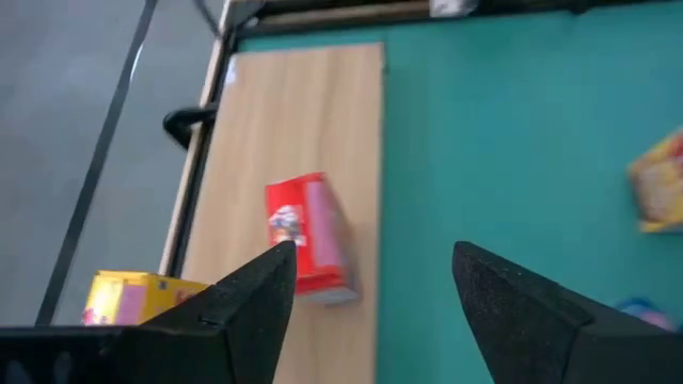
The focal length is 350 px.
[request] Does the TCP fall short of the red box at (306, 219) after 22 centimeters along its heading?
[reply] nope
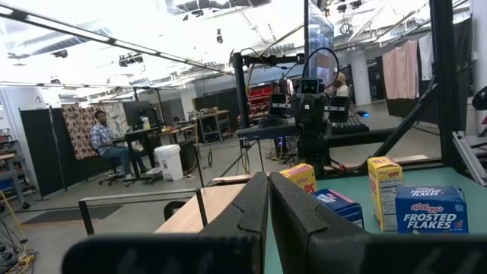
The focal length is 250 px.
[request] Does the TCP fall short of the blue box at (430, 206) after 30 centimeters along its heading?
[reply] nope
